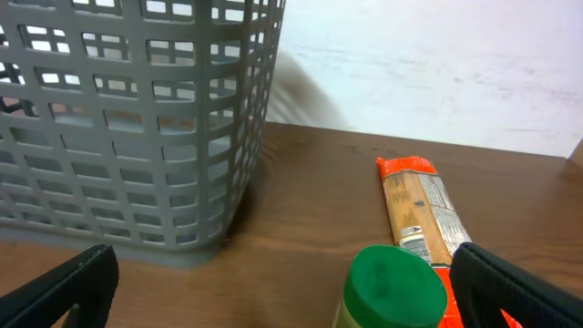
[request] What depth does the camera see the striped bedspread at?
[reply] I don't see the striped bedspread anywhere in the frame.
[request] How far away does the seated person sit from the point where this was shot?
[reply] I can't see the seated person here.
